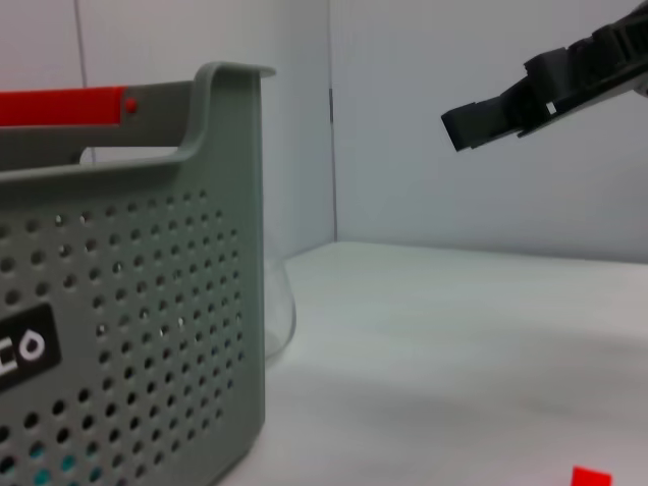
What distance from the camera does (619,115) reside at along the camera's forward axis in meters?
0.689

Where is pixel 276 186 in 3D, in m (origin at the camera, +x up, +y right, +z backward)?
(0.067, -0.057, -0.742)

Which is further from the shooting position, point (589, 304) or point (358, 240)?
point (358, 240)

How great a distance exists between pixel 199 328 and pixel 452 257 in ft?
1.709

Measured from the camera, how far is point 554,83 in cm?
27.6

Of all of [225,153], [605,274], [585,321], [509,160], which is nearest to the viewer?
[225,153]

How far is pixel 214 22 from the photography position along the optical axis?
0.623m

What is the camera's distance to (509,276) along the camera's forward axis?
0.648m

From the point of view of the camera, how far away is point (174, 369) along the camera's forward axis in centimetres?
25.4

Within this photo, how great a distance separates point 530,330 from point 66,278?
385mm

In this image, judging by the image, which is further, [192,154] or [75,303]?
[192,154]

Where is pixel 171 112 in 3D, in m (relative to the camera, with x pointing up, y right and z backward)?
(0.075, -0.088, -0.358)

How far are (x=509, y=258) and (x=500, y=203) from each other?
76 mm

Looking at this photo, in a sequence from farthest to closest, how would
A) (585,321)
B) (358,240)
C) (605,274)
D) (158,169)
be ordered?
(358,240), (605,274), (585,321), (158,169)

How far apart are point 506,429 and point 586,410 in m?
0.055

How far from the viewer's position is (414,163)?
0.801 meters

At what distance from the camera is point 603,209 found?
2.349 ft

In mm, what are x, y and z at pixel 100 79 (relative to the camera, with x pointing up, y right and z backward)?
(134, -184, -513)

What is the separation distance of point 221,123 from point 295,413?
0.615ft

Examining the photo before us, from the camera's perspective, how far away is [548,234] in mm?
748

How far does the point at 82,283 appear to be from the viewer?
0.689 feet

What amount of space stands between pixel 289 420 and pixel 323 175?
0.509 m

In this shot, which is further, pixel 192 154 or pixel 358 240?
pixel 358 240
